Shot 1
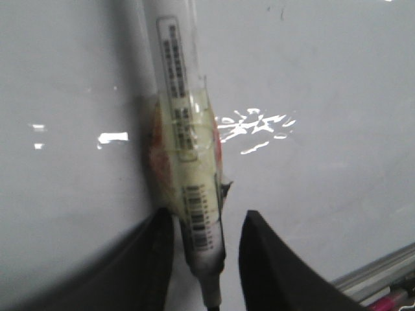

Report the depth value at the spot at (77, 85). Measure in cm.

approximately 10.4 centimetres

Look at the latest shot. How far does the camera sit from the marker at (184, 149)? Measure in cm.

approximately 9.7 centimetres

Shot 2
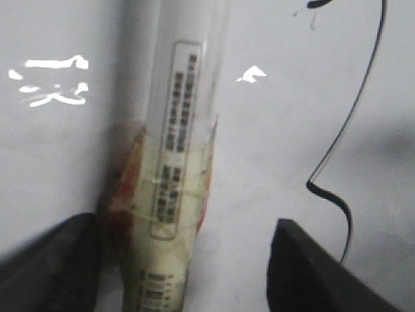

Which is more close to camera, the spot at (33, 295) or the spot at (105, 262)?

the spot at (33, 295)

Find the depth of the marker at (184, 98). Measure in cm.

approximately 9.5 centimetres

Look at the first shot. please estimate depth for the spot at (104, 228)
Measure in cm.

approximately 11.3 centimetres

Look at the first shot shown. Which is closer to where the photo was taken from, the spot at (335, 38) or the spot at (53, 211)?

the spot at (53, 211)

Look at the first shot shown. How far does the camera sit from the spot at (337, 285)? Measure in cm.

approximately 18.9 centimetres

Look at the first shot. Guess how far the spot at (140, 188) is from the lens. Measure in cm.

approximately 11.8 centimetres

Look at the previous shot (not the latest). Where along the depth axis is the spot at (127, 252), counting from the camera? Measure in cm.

approximately 8.2 centimetres

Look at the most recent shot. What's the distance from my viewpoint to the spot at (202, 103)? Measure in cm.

approximately 9.6 centimetres

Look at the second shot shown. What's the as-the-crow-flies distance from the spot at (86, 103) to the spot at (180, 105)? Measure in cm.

approximately 2.6 centimetres

